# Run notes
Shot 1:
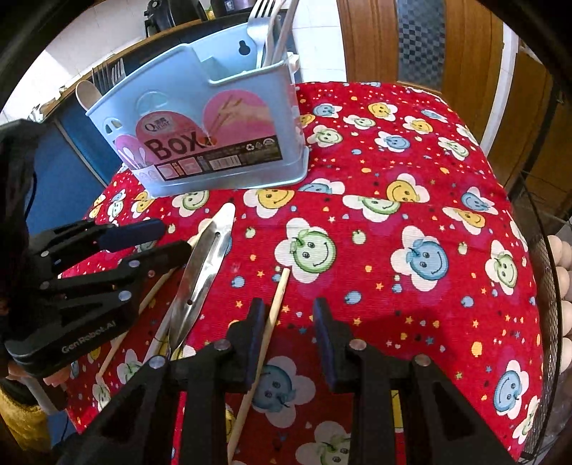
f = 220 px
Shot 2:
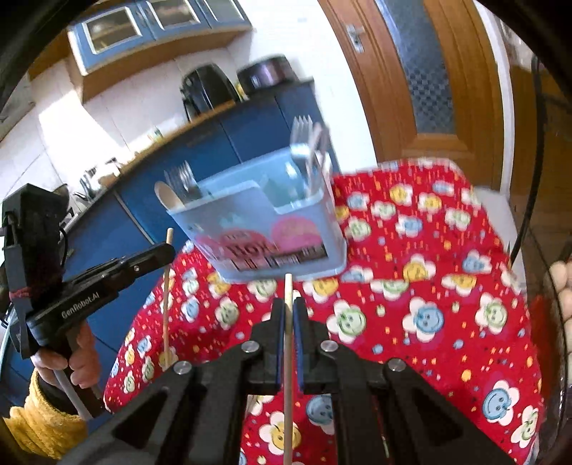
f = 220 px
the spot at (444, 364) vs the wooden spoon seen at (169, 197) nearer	The spot at (444, 364)
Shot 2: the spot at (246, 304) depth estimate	26 cm
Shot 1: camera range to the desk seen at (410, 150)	18 cm
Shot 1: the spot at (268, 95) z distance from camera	12 cm
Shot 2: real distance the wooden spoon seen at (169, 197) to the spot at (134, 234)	45 cm
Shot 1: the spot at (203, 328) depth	13 cm
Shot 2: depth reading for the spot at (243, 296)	27 cm
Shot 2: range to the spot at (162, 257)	17 cm
